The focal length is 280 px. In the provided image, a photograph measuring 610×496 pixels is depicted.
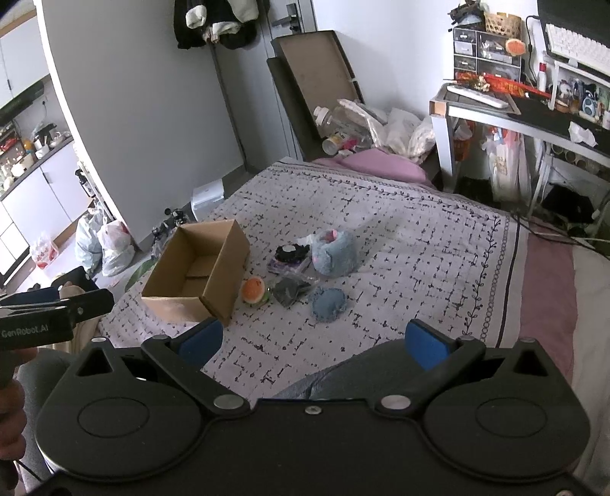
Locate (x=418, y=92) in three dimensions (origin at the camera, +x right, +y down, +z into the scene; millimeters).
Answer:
(399, -600, 908)

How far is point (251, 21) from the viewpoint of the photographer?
3.283 ft

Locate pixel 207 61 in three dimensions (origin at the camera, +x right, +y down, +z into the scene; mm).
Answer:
(-620, -1121, 1326)

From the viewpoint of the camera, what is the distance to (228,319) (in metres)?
0.481

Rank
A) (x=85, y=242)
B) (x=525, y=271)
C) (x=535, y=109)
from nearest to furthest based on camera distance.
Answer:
1. (x=525, y=271)
2. (x=535, y=109)
3. (x=85, y=242)

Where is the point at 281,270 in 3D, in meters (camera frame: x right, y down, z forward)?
(-0.058, 0.036, 0.536)

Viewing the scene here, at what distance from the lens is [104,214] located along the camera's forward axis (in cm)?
133.5

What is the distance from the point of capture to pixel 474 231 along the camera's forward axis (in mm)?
524

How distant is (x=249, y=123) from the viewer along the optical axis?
62.86 inches

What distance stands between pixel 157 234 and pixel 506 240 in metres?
1.500

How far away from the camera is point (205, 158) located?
1609mm

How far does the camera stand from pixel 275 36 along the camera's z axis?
3.497ft

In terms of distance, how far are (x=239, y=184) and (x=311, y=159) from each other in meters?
0.972

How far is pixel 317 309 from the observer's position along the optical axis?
447 mm

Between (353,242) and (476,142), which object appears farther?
(476,142)

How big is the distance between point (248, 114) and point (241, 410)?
1.758 m

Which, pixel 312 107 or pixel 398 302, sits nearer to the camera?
pixel 398 302

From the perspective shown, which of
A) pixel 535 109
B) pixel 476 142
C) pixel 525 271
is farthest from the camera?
pixel 476 142

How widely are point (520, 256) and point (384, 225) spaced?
0.297 metres

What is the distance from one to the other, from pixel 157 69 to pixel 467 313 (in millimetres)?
1651

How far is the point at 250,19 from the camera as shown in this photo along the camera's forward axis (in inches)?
37.65

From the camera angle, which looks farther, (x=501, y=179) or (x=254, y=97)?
(x=254, y=97)

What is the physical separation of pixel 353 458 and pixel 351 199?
0.655 metres
